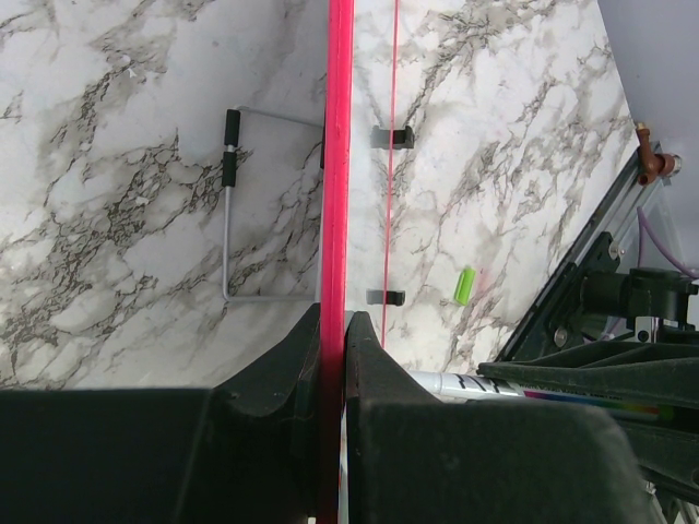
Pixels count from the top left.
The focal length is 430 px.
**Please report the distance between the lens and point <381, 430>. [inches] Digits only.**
1.3

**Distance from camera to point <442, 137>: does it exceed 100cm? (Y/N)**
N.

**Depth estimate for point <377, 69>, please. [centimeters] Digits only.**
40.2

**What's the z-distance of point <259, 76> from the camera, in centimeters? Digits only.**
33.9

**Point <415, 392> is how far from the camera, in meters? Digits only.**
0.078

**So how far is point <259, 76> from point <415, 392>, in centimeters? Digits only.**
32.6

